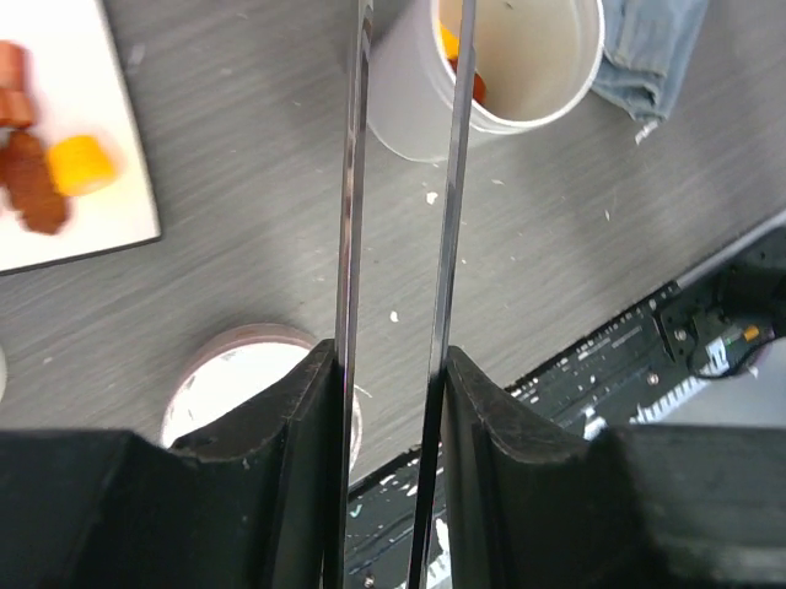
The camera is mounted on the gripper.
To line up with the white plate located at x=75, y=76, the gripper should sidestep left.
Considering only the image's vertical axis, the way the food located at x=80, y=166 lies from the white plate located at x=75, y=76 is down.
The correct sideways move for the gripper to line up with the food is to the left.
